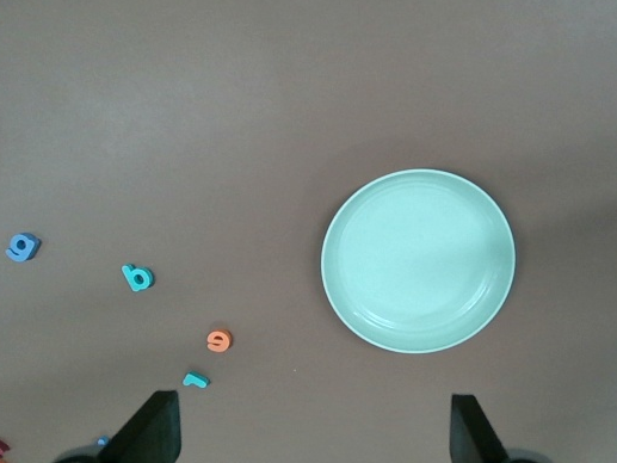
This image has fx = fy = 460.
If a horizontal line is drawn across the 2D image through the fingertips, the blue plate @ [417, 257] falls above it.
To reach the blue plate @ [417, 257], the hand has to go right.
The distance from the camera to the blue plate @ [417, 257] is 49.5cm.
